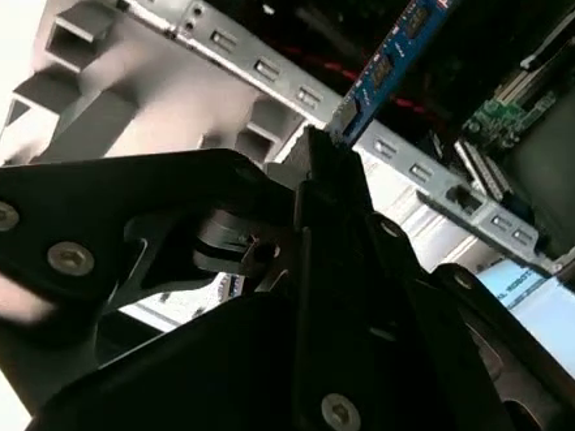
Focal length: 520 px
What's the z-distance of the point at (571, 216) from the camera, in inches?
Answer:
13 inches
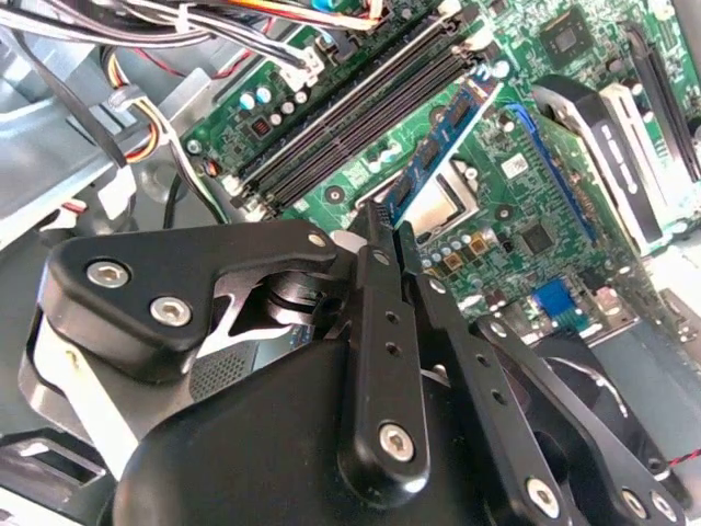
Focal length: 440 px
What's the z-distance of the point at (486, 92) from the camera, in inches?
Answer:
6 inches
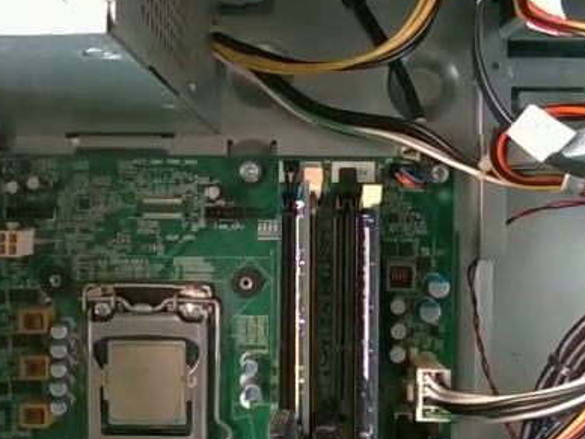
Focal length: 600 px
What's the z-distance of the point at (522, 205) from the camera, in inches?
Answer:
10 inches
